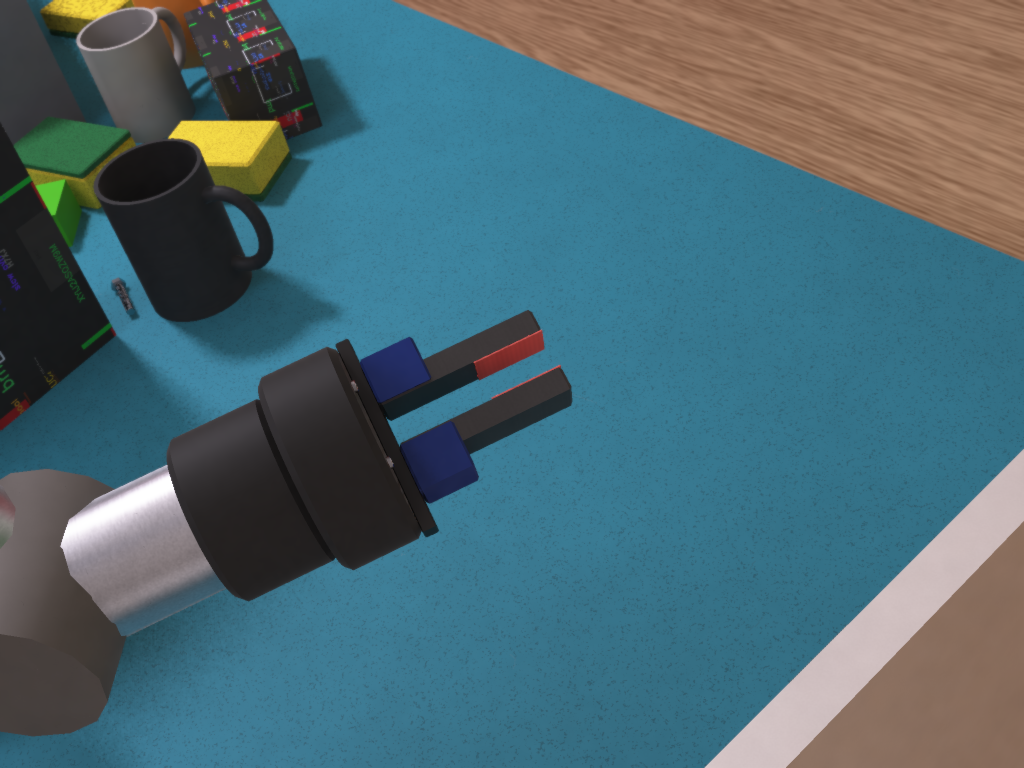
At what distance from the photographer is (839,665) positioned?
45.3 cm

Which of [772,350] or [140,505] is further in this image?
[772,350]

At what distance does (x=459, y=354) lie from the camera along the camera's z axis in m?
0.506

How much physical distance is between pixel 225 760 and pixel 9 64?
25.61 inches

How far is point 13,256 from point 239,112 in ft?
0.829

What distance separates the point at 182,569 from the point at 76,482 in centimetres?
5.9

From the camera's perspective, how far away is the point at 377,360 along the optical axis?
507 mm

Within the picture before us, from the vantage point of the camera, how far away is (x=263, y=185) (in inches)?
37.46

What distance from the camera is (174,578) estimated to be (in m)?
0.479

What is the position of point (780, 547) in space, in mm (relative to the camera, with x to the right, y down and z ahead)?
(135, 82, 642)

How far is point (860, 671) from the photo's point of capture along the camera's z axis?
450 mm

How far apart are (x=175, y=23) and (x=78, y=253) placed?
243 millimetres

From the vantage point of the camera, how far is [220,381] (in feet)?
2.678

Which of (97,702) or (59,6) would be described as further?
(59,6)

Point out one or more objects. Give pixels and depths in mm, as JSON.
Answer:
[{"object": "box", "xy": [253, 65], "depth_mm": 963}, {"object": "mug", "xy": [180, 228], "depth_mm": 818}]

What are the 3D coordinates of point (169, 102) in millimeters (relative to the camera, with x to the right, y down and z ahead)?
(-279, -229, 1037)

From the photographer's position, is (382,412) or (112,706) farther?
(112,706)

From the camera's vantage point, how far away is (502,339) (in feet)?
1.664
